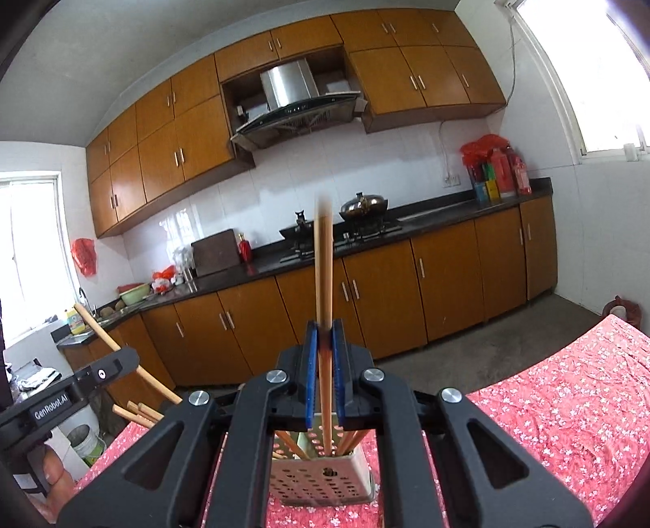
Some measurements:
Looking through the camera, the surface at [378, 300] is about 53.8 in away.
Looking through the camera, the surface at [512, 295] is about 52.0 in away.
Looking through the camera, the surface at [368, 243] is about 51.4 in away.
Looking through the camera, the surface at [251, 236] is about 75.1 in away.
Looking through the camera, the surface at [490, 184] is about 58.4 in away.
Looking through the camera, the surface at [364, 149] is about 68.2 in away.
